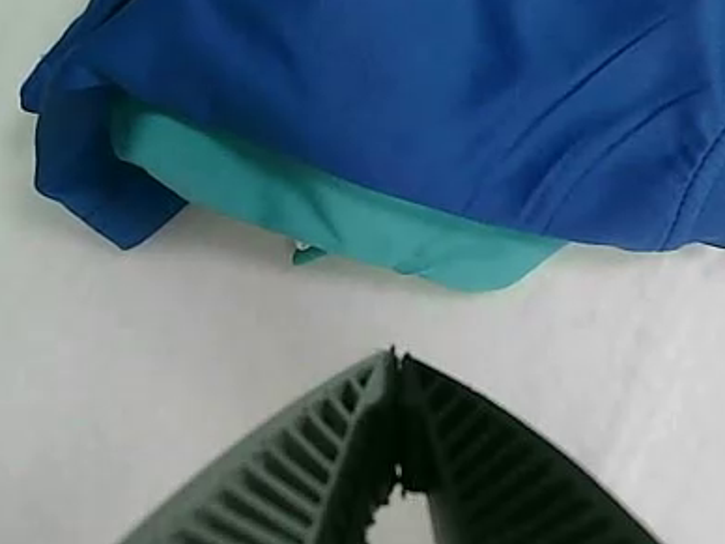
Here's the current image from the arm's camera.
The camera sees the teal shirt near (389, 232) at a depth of 10.8 in.
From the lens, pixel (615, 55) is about 9.8 in away.
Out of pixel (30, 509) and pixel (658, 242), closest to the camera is pixel (658, 242).
